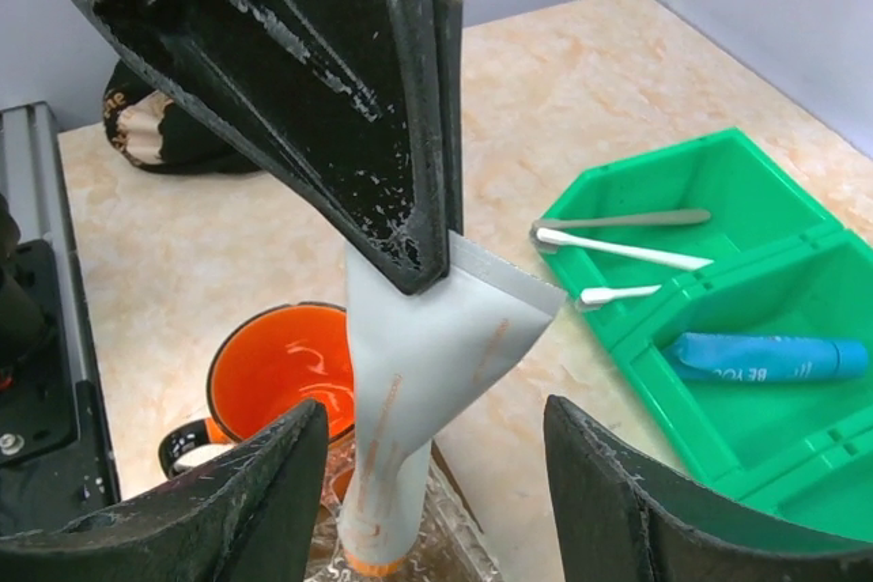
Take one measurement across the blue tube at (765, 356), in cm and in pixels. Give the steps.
Real span ≈ 3.2 cm
Endpoints: (765, 382), (766, 336)
Span in pixels = √((766 - 765)² + (382 - 336)²) = 46 px
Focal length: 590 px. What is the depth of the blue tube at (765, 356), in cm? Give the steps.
Distance = focal length · real span / span in pixels = 590 · 3.2 / 46 = 41.0 cm
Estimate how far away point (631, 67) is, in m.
0.65
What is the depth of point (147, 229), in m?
0.50
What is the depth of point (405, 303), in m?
0.13
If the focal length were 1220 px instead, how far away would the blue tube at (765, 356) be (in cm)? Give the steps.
Distance = focal length · real span / span in pixels = 1220 · 3.2 / 46 = 84.9 cm
